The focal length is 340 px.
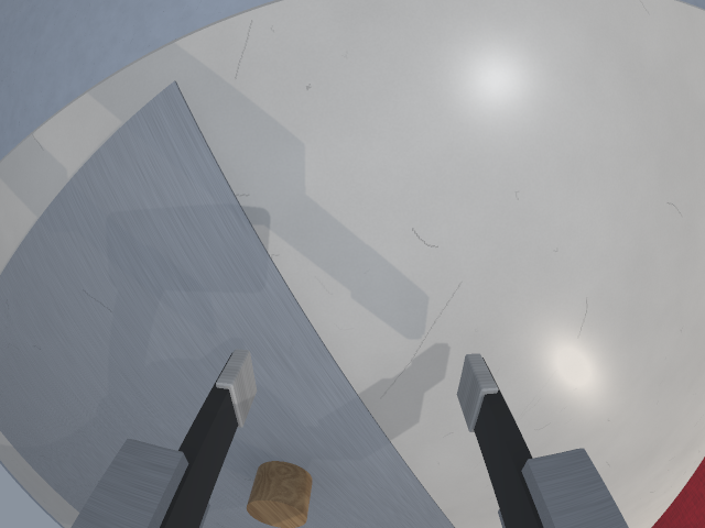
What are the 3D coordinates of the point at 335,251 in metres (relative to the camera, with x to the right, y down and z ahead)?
(-0.005, -0.004, 0.103)

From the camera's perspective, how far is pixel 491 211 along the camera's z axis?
0.318 feet

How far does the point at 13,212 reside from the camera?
10.1 centimetres

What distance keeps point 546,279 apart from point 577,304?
2.0 centimetres

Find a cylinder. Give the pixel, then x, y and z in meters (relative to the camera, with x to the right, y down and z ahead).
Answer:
(280, 495), at (-0.031, 0.099, 0.119)

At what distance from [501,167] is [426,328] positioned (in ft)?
0.188

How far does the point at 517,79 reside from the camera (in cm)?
8.3

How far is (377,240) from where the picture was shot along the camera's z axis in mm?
101

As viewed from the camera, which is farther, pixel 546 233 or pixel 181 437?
pixel 181 437

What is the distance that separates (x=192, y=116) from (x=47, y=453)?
29.9 cm

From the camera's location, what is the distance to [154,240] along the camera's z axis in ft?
0.336

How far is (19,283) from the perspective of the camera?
11.2cm

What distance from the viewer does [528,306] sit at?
0.352 feet

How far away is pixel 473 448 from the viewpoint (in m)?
0.132

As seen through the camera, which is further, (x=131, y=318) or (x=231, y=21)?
(x=131, y=318)

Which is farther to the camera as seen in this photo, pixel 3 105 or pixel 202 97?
pixel 3 105

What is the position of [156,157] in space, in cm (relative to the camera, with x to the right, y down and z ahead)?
(-6.3, -3.4, 9.3)

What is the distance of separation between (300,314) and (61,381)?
15.5 cm
